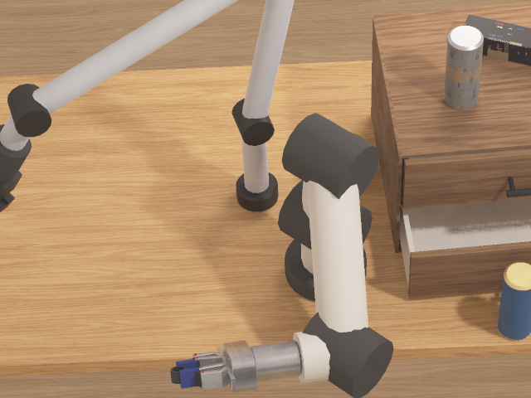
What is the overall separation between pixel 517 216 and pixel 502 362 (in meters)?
1.024

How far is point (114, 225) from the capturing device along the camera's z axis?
275.9 cm

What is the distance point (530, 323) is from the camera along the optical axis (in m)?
2.558

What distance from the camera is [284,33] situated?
8.200 feet

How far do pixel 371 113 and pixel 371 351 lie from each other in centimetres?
59.1

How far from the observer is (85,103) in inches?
115.82

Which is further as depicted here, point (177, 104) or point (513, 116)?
point (177, 104)

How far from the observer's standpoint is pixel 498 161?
253.4 cm

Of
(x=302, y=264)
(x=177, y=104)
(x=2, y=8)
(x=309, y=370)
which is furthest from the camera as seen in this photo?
(x=2, y=8)

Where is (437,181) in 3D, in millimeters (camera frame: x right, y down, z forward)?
(262, -27, 2557)

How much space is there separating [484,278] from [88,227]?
25.73 inches

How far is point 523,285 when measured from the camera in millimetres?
2481

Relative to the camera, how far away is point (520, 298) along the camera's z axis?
2.495 metres

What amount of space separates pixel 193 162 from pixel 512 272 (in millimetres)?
622

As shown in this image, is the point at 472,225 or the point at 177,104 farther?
the point at 177,104

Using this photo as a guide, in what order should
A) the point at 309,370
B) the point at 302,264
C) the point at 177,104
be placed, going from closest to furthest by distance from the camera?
the point at 309,370
the point at 302,264
the point at 177,104

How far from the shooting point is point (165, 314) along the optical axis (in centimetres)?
263.6

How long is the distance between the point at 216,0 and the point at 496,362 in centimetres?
156.0

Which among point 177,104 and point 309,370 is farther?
point 177,104

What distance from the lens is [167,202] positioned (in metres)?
2.786

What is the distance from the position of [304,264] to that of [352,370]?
26.4cm

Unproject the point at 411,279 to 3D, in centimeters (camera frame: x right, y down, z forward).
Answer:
(22.5, 12.3, 259.1)

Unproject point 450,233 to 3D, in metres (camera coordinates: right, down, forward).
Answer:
(0.299, 0.056, 2.712)
